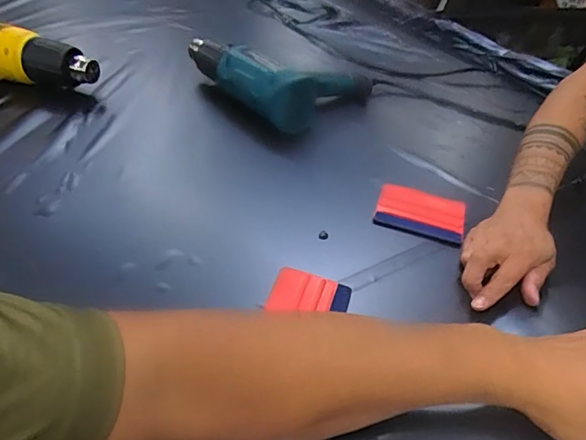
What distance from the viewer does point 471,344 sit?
30.3 centimetres

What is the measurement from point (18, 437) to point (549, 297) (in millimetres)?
448

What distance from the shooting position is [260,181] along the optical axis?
0.61m

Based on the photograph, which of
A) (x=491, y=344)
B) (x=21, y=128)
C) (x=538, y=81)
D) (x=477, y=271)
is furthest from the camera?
(x=538, y=81)

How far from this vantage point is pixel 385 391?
11.48 inches

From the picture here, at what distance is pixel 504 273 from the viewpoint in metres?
0.43

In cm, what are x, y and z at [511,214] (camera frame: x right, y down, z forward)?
(23.5, -0.6, 48.0)

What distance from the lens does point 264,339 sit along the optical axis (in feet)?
0.94

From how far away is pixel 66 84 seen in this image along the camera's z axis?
698 mm

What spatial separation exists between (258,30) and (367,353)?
0.93 m

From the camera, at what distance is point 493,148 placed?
69.1cm

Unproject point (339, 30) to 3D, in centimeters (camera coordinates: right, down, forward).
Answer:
(10.5, -42.7, 102.8)

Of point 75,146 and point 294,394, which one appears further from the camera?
point 75,146

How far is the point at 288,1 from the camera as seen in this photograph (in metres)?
1.17

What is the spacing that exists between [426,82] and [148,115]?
1.640ft

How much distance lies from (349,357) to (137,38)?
80.3 centimetres

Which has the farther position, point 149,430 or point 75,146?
point 75,146

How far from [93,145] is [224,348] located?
1.399 ft

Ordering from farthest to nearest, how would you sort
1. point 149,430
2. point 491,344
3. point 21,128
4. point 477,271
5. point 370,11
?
1. point 370,11
2. point 21,128
3. point 477,271
4. point 491,344
5. point 149,430

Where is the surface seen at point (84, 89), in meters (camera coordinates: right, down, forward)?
(-0.309, -0.195, 0.699)

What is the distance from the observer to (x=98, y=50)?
0.83 metres

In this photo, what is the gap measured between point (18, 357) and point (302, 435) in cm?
17.6

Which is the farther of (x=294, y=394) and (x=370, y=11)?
(x=370, y=11)
